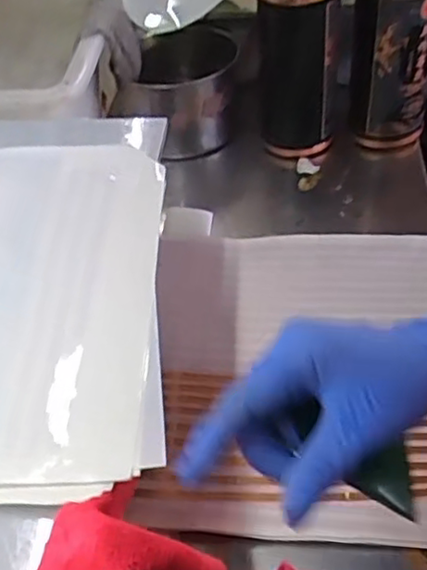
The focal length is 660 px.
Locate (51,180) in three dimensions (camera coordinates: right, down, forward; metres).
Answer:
(-0.126, -0.080, 0.520)

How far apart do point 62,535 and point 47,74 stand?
772mm

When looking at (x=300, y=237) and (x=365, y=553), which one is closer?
(x=365, y=553)

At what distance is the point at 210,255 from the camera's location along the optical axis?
0.619 m

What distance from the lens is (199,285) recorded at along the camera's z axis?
1.932 ft

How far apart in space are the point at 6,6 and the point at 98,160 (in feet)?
1.987

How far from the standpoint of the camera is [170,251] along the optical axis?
24.17 inches

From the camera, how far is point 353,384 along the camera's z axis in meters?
0.287

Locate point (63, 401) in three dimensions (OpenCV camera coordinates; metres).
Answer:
(-0.083, 0.065, 0.357)

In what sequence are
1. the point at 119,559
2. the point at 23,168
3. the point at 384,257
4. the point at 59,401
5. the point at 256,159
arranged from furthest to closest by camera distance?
the point at 256,159 → the point at 384,257 → the point at 23,168 → the point at 59,401 → the point at 119,559

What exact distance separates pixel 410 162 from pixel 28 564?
0.581 metres

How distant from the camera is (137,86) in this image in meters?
0.702

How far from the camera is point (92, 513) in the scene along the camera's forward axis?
29.3cm

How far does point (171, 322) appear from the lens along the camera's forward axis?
553 mm

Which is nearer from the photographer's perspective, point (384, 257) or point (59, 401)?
point (59, 401)

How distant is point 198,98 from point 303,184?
0.468 feet

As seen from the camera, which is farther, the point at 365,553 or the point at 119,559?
the point at 365,553

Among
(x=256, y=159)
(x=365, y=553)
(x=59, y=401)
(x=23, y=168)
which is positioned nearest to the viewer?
(x=59, y=401)

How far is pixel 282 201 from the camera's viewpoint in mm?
680

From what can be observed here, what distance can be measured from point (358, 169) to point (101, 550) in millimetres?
562

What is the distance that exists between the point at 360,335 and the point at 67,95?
0.401m

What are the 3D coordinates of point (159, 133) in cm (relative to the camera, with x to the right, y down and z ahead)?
(-4.5, -12.5, 56.5)

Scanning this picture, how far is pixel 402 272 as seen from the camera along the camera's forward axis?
1.967ft
